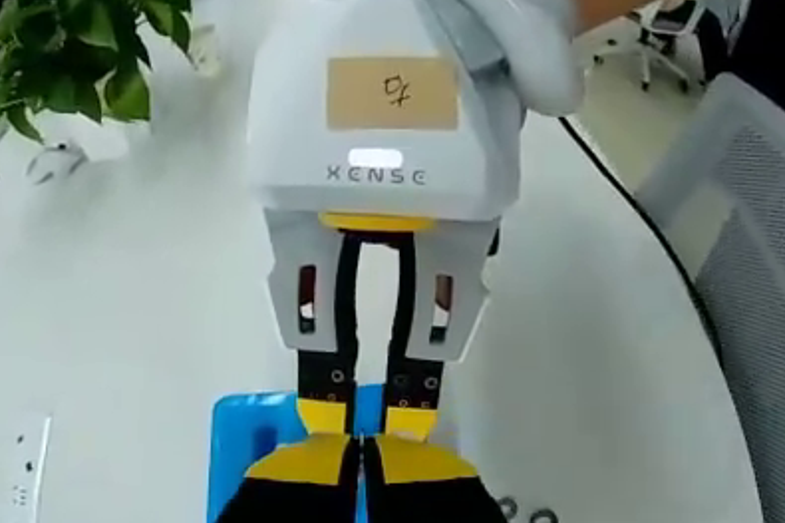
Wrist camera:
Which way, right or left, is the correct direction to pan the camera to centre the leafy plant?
left
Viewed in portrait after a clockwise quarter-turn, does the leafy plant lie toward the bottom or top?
top
